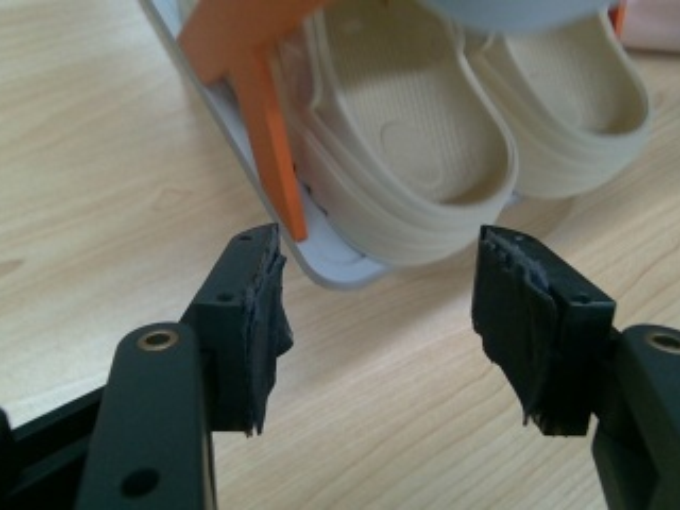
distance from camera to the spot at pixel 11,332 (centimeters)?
19.9 cm
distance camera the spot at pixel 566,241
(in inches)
10.8 in
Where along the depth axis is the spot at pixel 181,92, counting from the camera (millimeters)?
267 mm
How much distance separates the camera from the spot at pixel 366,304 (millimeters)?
235 mm
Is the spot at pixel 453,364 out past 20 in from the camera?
no
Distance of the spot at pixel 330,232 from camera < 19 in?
yes
